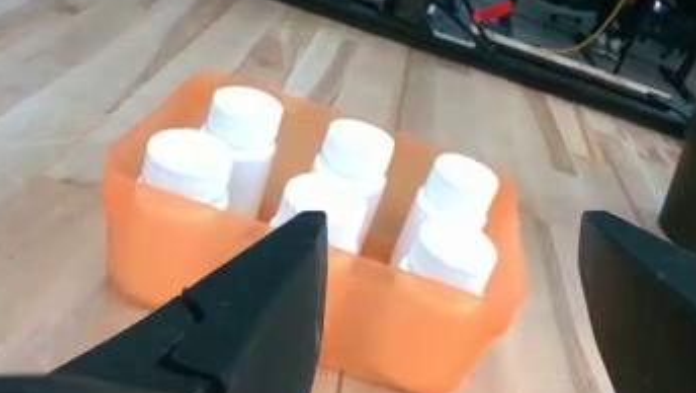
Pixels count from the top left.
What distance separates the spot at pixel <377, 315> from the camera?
27.5 cm
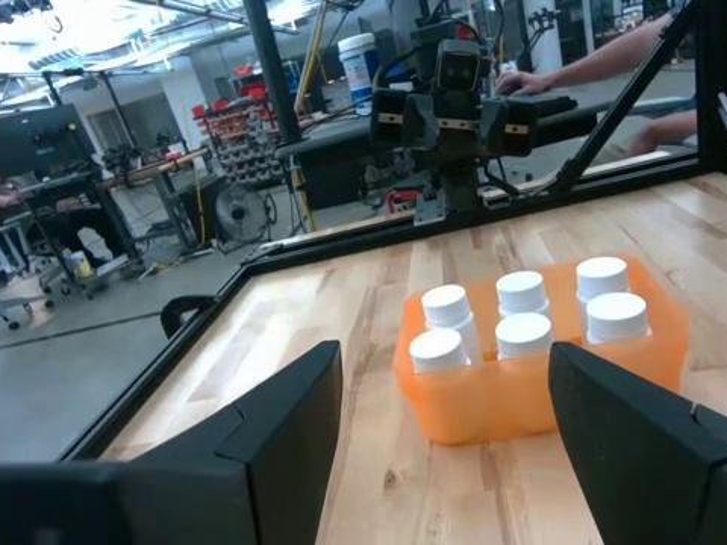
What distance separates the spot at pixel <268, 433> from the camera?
6.7 cm
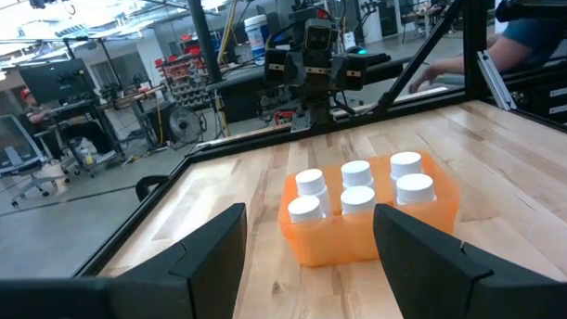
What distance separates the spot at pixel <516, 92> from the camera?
65.2 cm
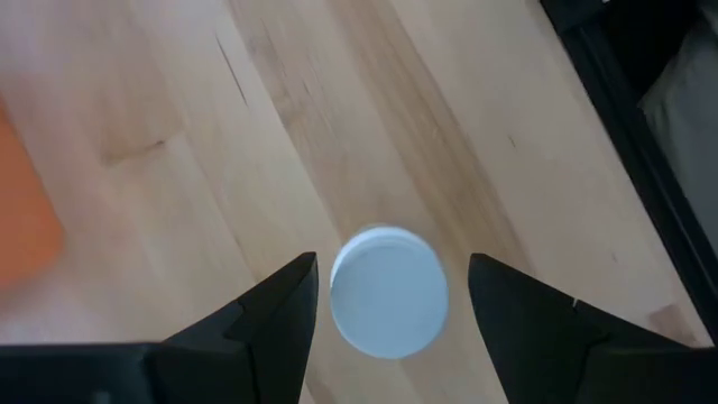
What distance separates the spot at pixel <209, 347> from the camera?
5.6 cm
